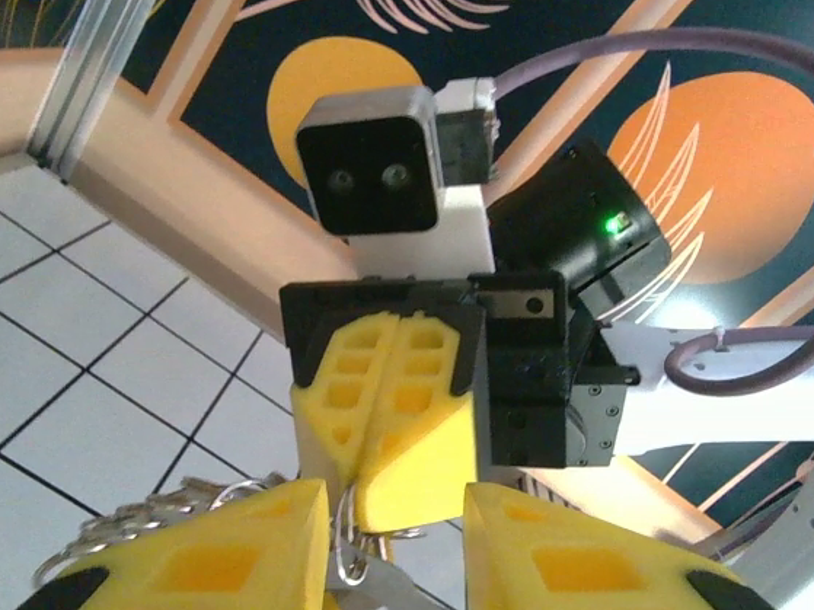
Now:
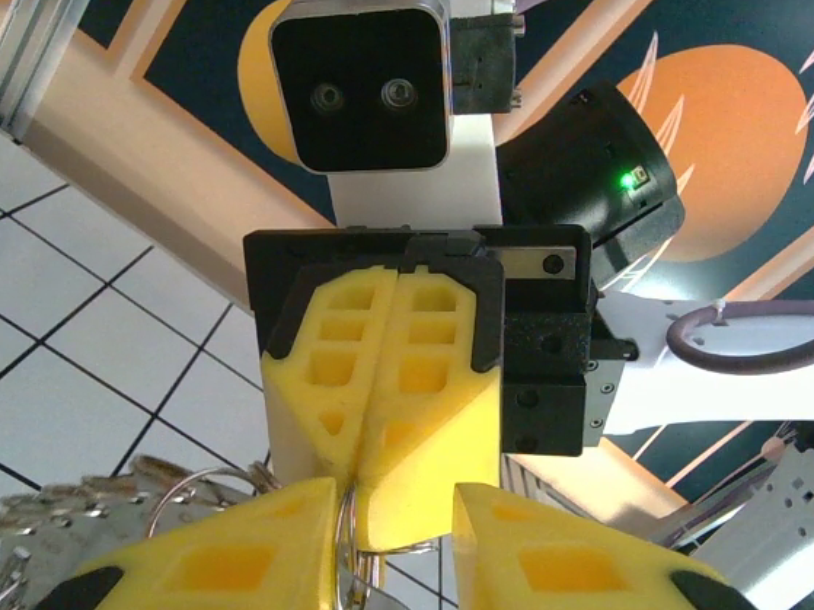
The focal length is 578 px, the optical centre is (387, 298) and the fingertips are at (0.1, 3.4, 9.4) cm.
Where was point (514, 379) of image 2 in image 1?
[504, 402]
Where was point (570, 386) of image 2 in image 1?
[553, 408]
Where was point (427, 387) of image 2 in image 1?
[415, 408]
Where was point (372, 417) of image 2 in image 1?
[371, 430]
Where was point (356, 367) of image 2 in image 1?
[362, 393]
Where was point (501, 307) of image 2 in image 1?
[479, 345]
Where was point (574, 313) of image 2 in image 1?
[554, 347]
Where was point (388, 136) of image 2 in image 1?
[389, 208]
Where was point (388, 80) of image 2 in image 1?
[387, 166]
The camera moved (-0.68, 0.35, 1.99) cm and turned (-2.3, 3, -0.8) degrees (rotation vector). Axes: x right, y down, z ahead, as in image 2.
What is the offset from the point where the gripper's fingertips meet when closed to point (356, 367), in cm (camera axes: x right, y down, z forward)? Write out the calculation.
In image 1: (362, 393)
Lens distortion: small
With the camera's turn undone = (362, 393) rotated by (2.3, -3, 0.8) degrees = (331, 369)
Parallax in x = 331 − 356 = -25 px
Pixels from centre = 331 − 387 = -56 px
Depth = (focal length × move right − pixels from centre × move ahead) ÷ parallax = (578 × (-0.68) − (-56) × 1.99) ÷ (-25) = (-393.04 − (-111.44)) ÷ (-25) = -281.6 ÷ (-25) = 11.3 cm
Right of the camera = (x − centre x) × depth ÷ focal length = (356 − 387) × 11.3 ÷ 578 = -0.6 cm
Down from the camera = (y − centre y) × depth ÷ focal length = (367 − 298) × 11.3 ÷ 578 = 1.3 cm
From the fingertips = (right, down, depth) − fingertips = (-0.6, 1.3, 11.3) − (0.1, 3.4, 9.4) = (-0.7, -2.1, 1.9) cm
Would the fingertips close on that exact spot? no
